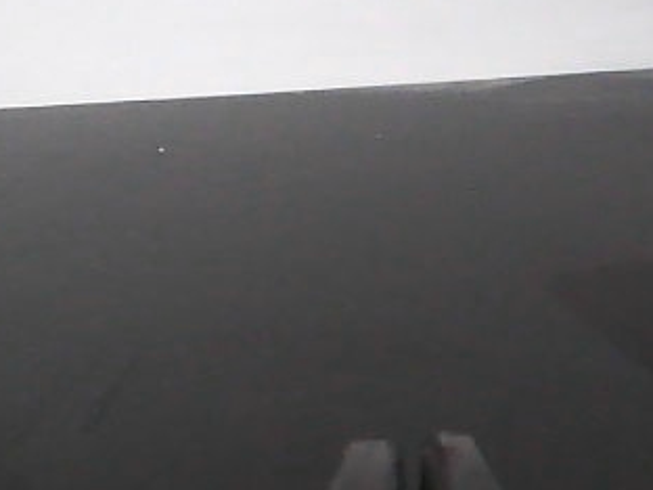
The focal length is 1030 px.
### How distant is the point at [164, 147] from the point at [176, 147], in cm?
1.0 cm

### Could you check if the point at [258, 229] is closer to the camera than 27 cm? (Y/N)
N

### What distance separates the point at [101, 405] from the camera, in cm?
45.5 cm

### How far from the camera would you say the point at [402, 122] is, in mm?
761 mm

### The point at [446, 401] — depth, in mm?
431 mm

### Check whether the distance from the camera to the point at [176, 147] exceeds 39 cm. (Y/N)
Y

